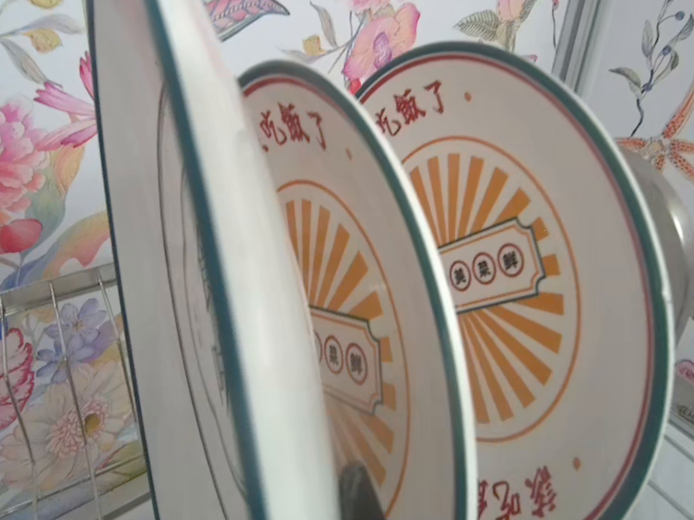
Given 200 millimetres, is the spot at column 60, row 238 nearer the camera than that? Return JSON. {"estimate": false}
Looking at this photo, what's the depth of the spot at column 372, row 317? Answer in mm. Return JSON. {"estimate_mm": 166}
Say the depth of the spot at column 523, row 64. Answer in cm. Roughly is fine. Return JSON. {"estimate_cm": 18}
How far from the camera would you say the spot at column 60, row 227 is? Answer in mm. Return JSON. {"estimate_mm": 422}
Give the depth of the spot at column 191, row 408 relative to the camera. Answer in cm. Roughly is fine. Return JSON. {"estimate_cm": 19}
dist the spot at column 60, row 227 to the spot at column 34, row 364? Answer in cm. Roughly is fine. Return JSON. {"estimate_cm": 13}
